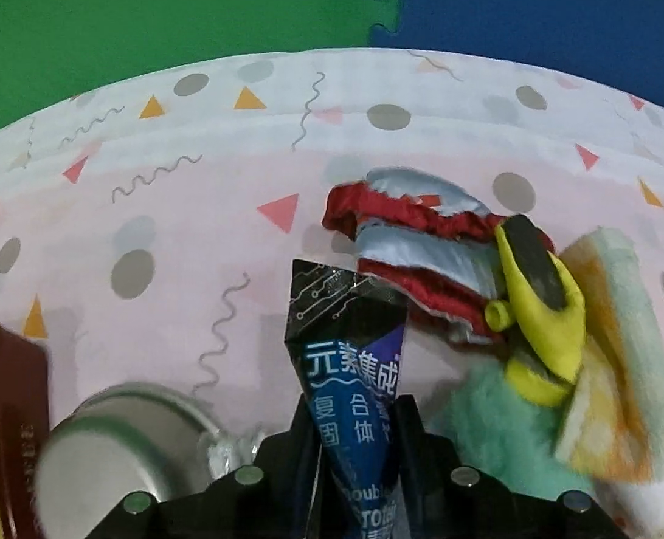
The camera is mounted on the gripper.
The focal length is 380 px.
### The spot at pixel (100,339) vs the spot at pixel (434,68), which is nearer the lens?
The spot at pixel (100,339).

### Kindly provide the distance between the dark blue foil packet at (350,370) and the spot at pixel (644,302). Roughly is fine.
5 inches.

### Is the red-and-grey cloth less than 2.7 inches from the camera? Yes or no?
No.

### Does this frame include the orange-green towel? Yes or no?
Yes.

